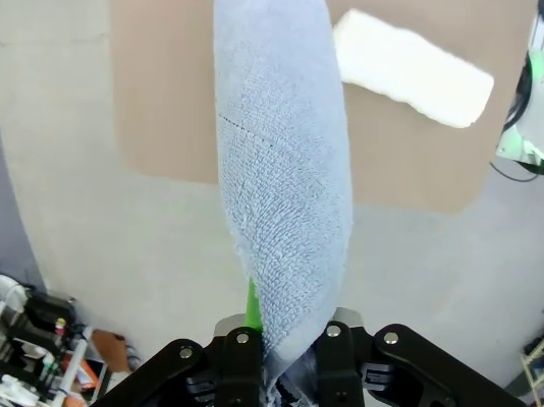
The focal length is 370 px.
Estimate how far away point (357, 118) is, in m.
0.50
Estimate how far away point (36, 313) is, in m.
2.17
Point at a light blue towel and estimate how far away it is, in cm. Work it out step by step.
Position in the image: (278, 91)
Edge pixels: (220, 182), (349, 173)
Size in the image = sqrt((349 - 220)^2 + (182 - 173)^2) = 129 px
Actual size: about 5.0 cm
Depth = focal length * actual size / size in the image = 370 * 5.0 / 129 = 14.3 cm
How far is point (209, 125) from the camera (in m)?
0.52
